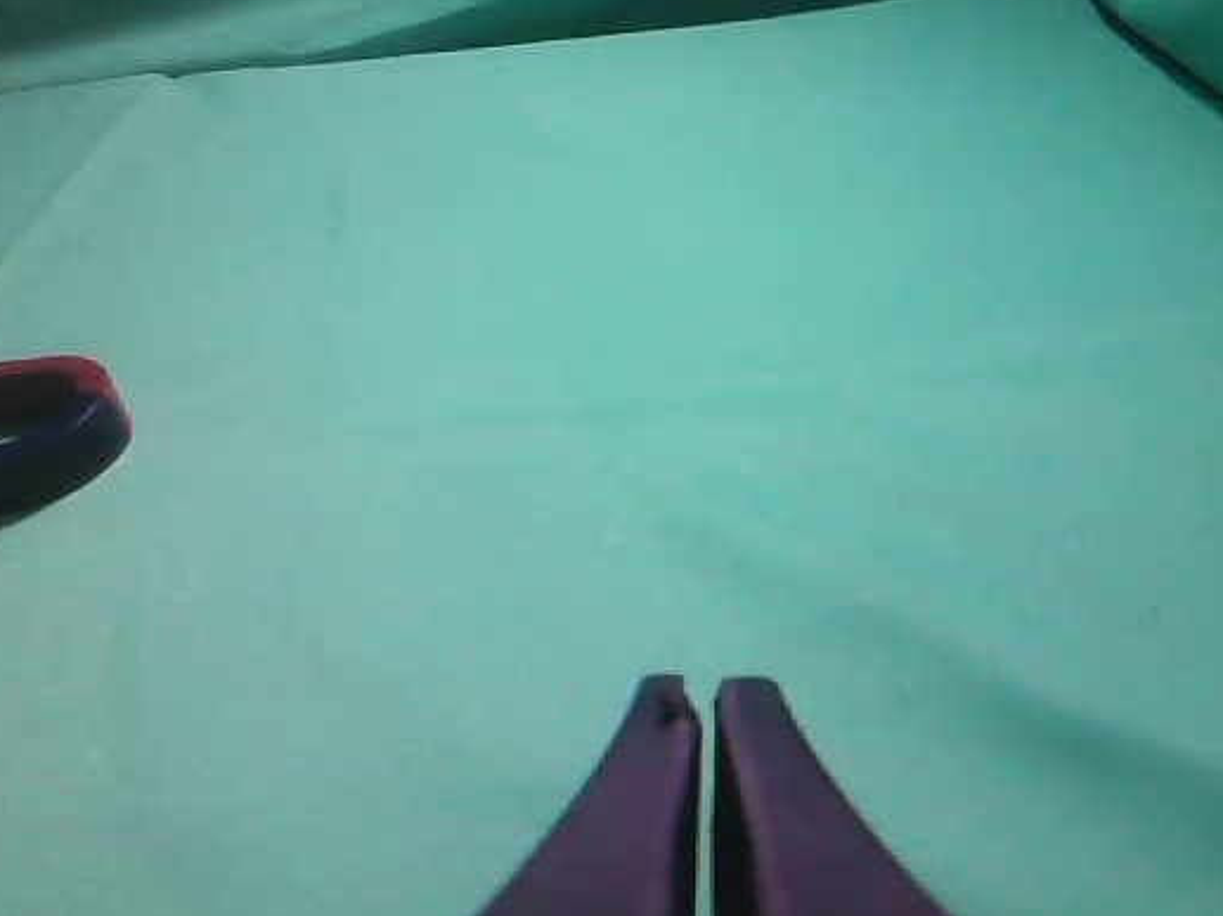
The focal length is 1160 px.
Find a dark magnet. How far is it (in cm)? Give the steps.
Position in the image: (29, 431)
Opposite edges: (28, 361), (42, 509)
Span in pixels = sqrt((42 - 28)^2 + (509 - 361)^2) = 149 px
Actual span: about 4.9 cm
Distance from the camera = focal length * actual span / span in pixels = 1160 * 4.9 / 149 = 38.1 cm
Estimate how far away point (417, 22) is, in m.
0.621
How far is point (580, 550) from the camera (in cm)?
32.2
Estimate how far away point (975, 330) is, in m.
0.382
